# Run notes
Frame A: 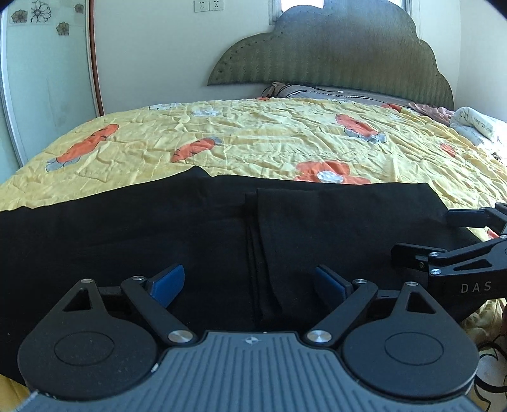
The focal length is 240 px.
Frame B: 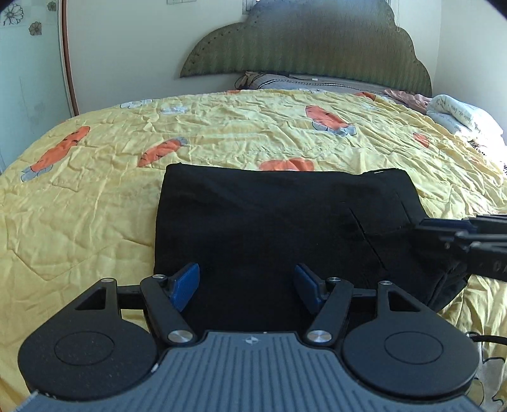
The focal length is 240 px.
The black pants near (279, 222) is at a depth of 18 cm.
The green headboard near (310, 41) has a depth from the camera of 118 cm.
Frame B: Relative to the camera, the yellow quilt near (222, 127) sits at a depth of 40 cm.
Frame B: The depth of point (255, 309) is 14 cm.
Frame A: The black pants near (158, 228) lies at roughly 19 cm from the camera.
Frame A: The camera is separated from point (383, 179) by 28 cm.
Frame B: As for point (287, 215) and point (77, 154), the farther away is point (77, 154).
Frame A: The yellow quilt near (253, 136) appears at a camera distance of 39 cm.
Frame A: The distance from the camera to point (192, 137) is 39 cm.
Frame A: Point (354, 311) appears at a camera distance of 7 cm.
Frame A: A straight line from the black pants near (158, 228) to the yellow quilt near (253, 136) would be 26 cm long.
